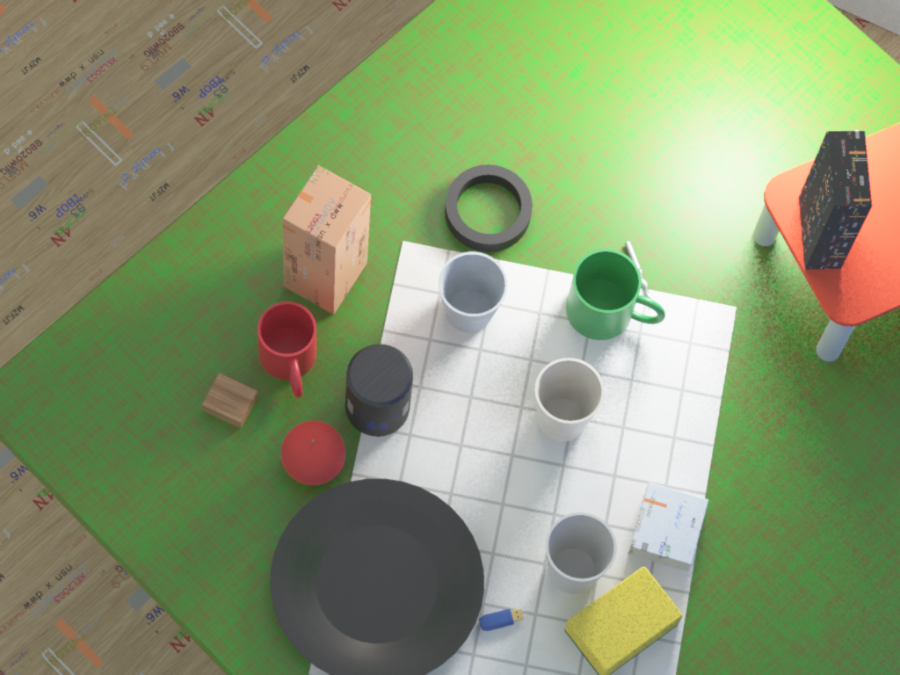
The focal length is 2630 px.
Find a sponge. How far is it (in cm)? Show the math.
Position in the image: (623, 622)
Endpoints: (581, 652), (664, 592)
Size in the image = sqrt((664 - 581)**2 + (652 - 592)**2) = 102 px
True size ~ 11.4 cm
Depth = focal length * true size / size in the image = 2630 * 11.4 / 102 = 293.9 cm
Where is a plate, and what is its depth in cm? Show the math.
Position in the image: (377, 579)
Endpoints: (271, 576), (483, 576)
Size in the image = 483 - 271 = 212 px
True size ~ 23.6 cm
Depth = focal length * true size / size in the image = 2630 * 23.6 / 212 = 292.8 cm
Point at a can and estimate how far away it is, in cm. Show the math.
Position in the image: (378, 389)
Endpoints: (345, 388), (410, 392)
Size in the image = sqrt((410 - 345)**2 + (392 - 388)**2) = 65 px
True size ~ 7.2 cm
Depth = focal length * true size / size in the image = 2630 * 7.2 / 65 = 291.3 cm
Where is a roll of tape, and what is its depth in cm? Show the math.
Position in the image: (491, 177)
Endpoints: (479, 251), (496, 165)
Size in the image = sqrt((496 - 479)**2 + (251 - 165)**2) = 88 px
True size ~ 10.7 cm
Depth = focal length * true size / size in the image = 2630 * 10.7 / 88 = 319.8 cm
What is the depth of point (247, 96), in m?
3.914
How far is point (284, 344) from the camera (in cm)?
302.8
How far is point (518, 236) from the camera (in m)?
3.081
